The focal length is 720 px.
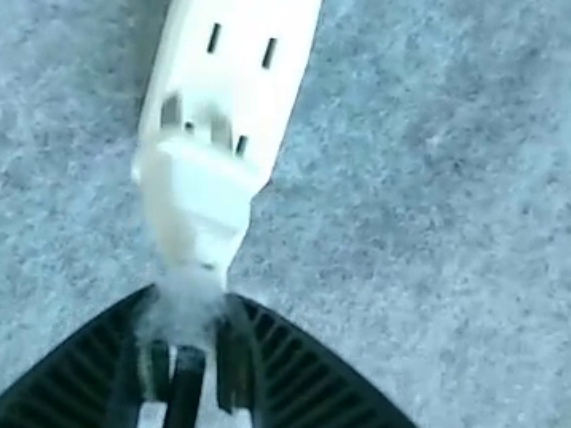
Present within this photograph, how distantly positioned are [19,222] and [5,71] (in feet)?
0.119

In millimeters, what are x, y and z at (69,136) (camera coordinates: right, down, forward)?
(-49, -17, 160)

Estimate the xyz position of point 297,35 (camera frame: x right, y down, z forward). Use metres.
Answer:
(0.003, -0.037, 0.148)

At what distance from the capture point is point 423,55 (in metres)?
0.173

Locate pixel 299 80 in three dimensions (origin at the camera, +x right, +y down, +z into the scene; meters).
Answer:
(0.003, -0.028, 0.152)

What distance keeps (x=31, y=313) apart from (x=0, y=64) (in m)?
0.062

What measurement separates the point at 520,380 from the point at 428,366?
3.3 centimetres

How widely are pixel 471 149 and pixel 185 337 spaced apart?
0.102 meters

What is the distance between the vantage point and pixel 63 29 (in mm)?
150

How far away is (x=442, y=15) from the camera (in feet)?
0.558

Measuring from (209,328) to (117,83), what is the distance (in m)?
0.067

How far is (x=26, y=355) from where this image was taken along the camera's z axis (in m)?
0.179

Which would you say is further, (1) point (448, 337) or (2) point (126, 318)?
(1) point (448, 337)

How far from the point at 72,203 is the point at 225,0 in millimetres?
61

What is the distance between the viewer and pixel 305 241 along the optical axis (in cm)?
18.6

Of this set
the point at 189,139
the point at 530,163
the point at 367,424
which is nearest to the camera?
the point at 367,424

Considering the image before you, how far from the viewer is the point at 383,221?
18.9 cm

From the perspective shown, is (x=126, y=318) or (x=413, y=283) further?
(x=413, y=283)

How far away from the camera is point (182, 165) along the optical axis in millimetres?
138

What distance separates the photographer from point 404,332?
0.676 ft

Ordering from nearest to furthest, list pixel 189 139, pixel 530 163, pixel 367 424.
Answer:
pixel 367 424 → pixel 189 139 → pixel 530 163

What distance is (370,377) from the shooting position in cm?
20.9

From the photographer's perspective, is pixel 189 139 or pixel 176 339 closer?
pixel 176 339
